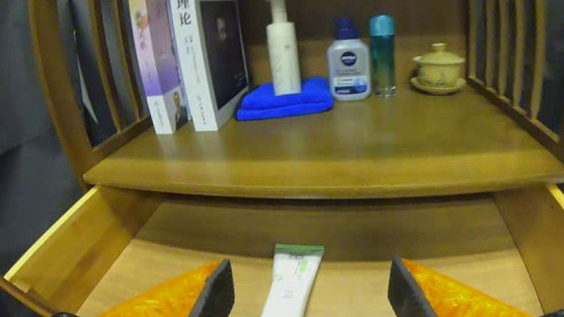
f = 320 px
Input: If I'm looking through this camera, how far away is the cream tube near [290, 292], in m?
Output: The camera is 0.273 m from the cream tube near [290, 292].
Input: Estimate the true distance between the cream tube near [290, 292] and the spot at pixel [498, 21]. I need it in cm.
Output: Roughly 45.3 cm in a straight line.
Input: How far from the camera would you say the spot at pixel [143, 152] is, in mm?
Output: About 386 mm from the camera.
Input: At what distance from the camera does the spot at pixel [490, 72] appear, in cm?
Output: Maybe 39.0 cm.
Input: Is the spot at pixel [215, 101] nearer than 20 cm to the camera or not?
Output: no
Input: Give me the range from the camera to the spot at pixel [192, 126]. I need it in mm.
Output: Depth: 452 mm.
